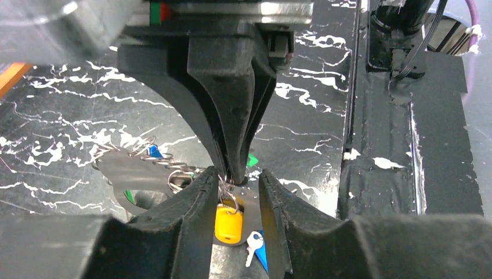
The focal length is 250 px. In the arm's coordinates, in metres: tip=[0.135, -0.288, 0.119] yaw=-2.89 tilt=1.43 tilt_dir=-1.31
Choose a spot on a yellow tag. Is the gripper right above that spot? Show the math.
Yellow tag: at (228, 220)
Going straight down, the gripper lands at: (237, 171)
Offset right in the image ≈ -0.011 m
Offset up in the image ≈ -0.014 m
Image right, in the arm's axes = (cos(yaw), sin(yaw)) = (cos(-2.89), sin(-2.89)) = (-0.969, -0.249)
Image up, in the arm's axes = (-sin(yaw), cos(yaw)) = (0.249, -0.969)
Move = offset right * image right + offset up * image up = -0.011 * (-0.969, -0.249) + (-0.014) * (0.249, -0.969) = (0.007, 0.016) m
Goal = tip + move = (0.135, -0.288) + (0.007, 0.016) = (0.142, -0.272) m
Distance to move = sqrt(0.007^2 + 0.016^2) = 0.017 m
Lined up (within 0.02 m)? 0.017 < 0.02, so yes
